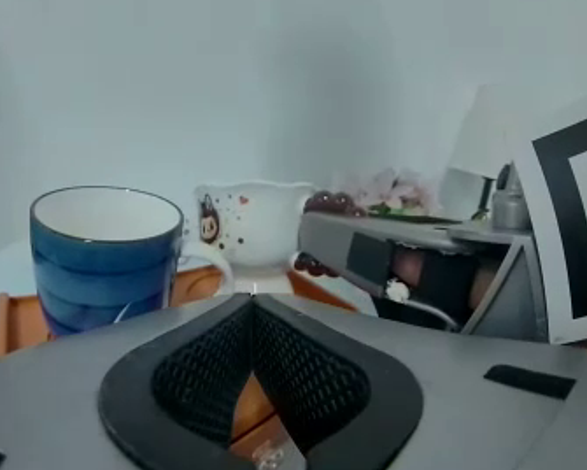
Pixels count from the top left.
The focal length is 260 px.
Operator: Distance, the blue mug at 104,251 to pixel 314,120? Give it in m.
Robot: about 0.442 metres
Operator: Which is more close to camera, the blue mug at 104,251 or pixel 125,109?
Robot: the blue mug at 104,251
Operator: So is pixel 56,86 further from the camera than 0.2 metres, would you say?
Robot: yes
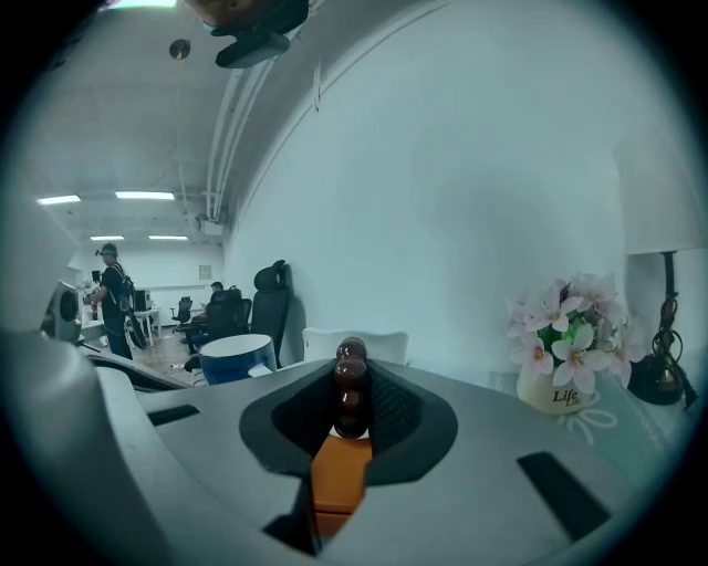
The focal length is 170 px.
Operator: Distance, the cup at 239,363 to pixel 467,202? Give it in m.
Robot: about 0.448 metres
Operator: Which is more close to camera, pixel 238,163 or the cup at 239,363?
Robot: the cup at 239,363
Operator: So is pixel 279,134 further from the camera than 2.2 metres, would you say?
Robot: no
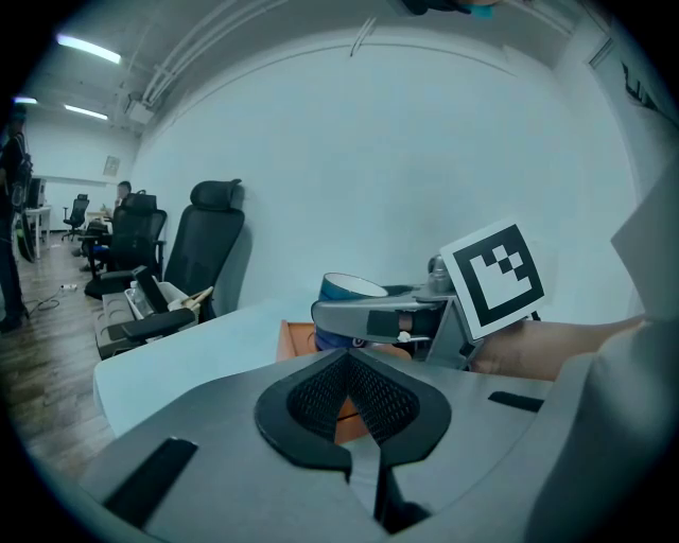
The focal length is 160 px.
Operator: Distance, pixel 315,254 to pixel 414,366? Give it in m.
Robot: about 0.536 metres
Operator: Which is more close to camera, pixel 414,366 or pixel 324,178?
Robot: pixel 414,366
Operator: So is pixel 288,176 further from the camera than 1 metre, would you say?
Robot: no
